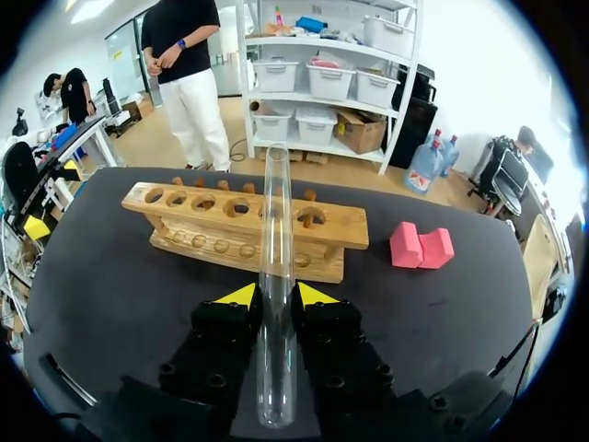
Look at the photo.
A straight line from the pink block at (426, 245) to the wooden rack at (331, 235) would be 164mm long.
The distance between the lens and the spot at pixel (152, 213) is 155mm.
The pink block at (426, 245) lies at roughly 198mm from the camera.
From the viewpoint of this photo, the test tube at (274, 222) is 126mm away.
The wooden rack at (331, 235) appears at a camera distance of 136mm.
